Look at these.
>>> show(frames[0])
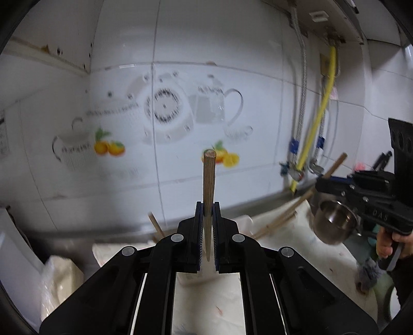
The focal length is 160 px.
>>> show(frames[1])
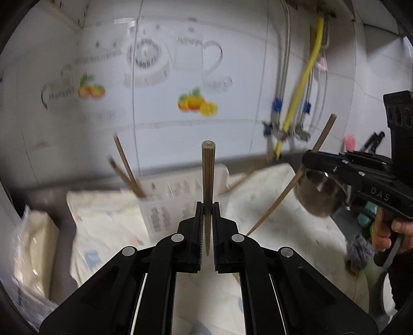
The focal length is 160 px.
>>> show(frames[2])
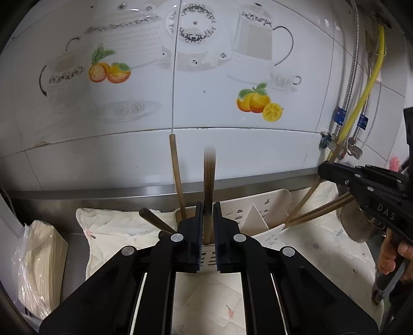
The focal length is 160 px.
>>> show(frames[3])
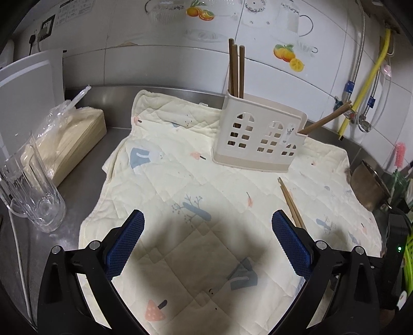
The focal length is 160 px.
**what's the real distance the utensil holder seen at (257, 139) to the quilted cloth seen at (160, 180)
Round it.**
19 centimetres

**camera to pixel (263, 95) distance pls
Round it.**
37 centimetres

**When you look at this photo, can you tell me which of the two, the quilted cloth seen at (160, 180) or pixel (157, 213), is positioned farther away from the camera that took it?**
the quilted cloth seen at (160, 180)

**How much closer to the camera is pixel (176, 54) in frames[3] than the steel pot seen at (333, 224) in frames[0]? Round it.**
5 centimetres

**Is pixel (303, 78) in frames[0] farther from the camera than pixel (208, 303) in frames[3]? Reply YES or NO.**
YES

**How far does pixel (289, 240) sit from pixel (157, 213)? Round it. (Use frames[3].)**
18 centimetres

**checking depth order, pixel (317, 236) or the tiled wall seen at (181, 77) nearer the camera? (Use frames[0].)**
the tiled wall seen at (181, 77)

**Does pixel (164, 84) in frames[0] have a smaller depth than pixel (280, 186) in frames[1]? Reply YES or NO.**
YES

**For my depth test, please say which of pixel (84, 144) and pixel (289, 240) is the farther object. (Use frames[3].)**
pixel (84, 144)

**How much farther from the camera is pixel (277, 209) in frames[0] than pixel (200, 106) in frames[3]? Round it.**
16 centimetres

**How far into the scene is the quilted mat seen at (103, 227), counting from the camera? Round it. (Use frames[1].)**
31 centimetres

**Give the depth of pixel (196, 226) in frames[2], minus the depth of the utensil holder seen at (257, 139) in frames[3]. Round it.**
-20 centimetres

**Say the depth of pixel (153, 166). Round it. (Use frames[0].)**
32 centimetres

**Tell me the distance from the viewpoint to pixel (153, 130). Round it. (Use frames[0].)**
29 centimetres

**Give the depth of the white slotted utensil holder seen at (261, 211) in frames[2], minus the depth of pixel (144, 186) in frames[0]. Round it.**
-6 centimetres

